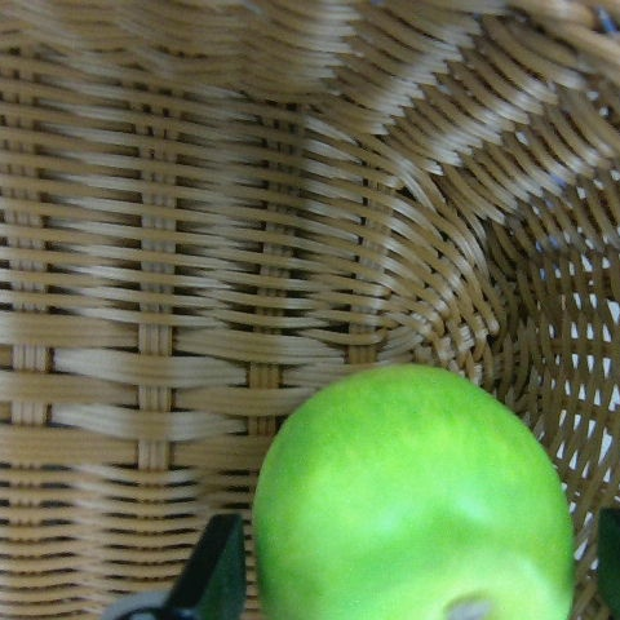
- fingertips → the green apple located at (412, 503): 3.6 centimetres
